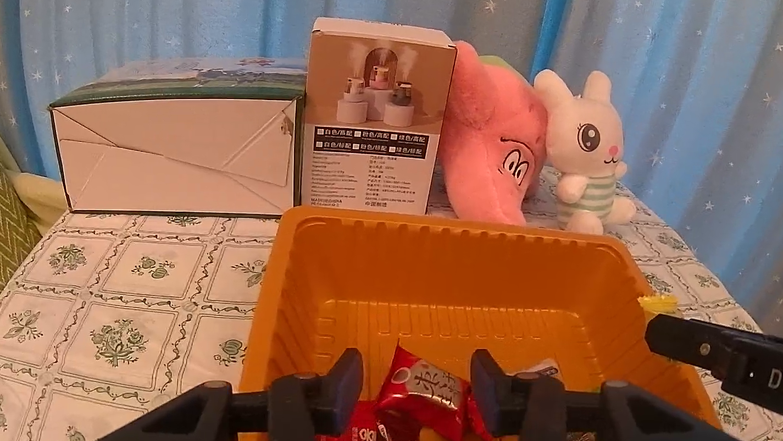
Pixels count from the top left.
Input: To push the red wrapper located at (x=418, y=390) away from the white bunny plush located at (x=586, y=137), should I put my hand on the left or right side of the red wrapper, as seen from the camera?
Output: right
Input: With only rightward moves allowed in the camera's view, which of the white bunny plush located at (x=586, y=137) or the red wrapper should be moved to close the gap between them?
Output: the red wrapper
